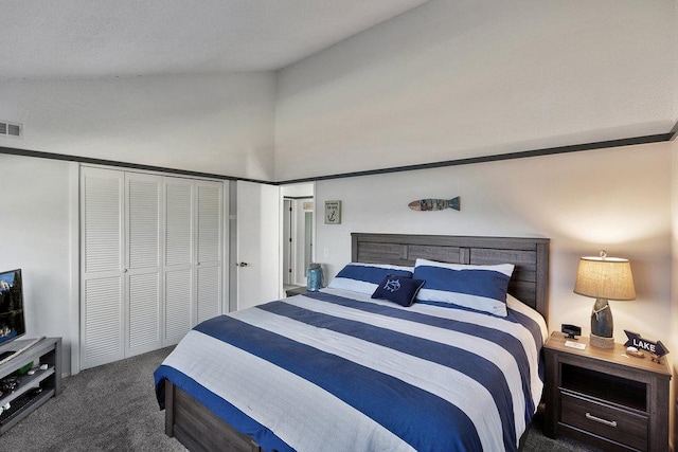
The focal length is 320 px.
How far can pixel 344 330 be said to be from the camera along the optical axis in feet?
6.58

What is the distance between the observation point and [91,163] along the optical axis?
122 inches

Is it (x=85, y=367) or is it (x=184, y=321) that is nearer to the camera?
(x=85, y=367)

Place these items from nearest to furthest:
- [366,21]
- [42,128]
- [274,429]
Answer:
1. [274,429]
2. [42,128]
3. [366,21]

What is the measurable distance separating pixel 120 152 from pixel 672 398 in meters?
5.03

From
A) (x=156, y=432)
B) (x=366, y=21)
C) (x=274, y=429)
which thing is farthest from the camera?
(x=366, y=21)

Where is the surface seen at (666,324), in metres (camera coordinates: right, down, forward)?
(2.26, 0.68, 2.21)

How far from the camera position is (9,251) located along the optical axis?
106 inches

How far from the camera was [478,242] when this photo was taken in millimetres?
2930

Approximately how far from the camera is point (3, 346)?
7.98 feet

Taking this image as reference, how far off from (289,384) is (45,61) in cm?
295

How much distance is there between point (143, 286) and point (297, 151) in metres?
2.55

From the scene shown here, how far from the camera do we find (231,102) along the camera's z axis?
4223 millimetres

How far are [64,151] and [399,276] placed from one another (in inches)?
130

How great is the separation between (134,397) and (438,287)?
2.72 metres

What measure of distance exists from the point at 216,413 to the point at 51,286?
2372 mm

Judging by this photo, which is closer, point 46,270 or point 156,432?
point 156,432

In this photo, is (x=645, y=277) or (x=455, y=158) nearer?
(x=645, y=277)

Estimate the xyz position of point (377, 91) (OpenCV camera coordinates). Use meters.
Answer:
(0.45, -1.56, 3.71)

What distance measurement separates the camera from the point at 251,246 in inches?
173

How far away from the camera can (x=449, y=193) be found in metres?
3.16

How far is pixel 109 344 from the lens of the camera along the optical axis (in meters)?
3.29

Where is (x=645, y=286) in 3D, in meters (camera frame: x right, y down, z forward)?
(2.17, 0.43, 2.26)
